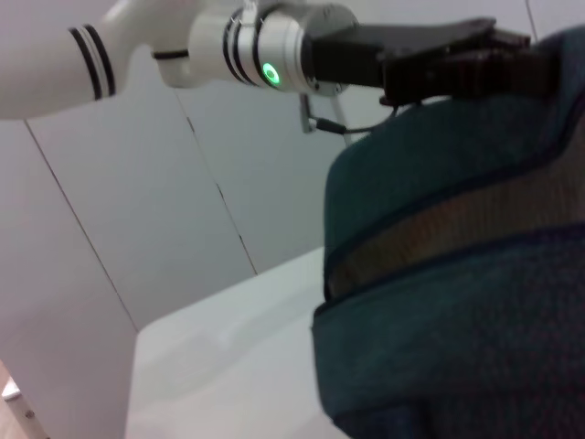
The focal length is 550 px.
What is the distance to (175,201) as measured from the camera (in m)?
1.207

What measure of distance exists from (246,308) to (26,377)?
2.752 ft

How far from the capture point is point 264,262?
127.6cm

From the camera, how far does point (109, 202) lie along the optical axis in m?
1.184

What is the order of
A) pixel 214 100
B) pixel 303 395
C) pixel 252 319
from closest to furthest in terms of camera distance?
pixel 303 395, pixel 252 319, pixel 214 100

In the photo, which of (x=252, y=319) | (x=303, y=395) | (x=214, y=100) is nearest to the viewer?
(x=303, y=395)

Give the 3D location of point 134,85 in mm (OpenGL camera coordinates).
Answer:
(-335, 277, -1137)

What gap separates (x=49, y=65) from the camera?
1.401 feet

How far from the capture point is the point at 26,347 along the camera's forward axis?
4.064 ft

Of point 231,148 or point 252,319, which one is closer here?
point 252,319

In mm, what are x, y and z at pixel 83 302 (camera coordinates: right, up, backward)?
(-475, -179, -1232)

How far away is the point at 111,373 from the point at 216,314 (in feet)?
2.401

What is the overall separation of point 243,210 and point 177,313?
0.531 meters

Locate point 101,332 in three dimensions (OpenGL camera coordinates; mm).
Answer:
(-445, -250, -1256)

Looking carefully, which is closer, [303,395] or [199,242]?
[303,395]

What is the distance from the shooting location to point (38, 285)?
120.9 cm

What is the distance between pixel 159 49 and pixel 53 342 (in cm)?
97.6

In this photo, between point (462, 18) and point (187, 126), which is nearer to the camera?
point (462, 18)

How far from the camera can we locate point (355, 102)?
1126 mm

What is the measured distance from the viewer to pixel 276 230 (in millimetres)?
1259

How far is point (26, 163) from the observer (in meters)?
1.139

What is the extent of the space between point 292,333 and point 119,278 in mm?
763

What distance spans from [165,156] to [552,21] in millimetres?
819
